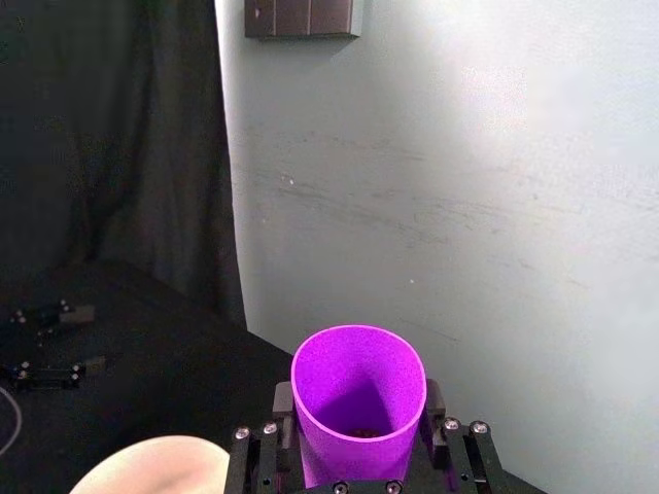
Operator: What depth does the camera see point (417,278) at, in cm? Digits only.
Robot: 78.2
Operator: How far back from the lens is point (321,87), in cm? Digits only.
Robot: 80.2
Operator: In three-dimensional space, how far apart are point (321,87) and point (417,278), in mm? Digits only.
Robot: 419
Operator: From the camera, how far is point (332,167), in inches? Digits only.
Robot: 32.9
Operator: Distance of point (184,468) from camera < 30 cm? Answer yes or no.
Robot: No.
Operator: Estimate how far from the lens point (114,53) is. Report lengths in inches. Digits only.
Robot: 30.5
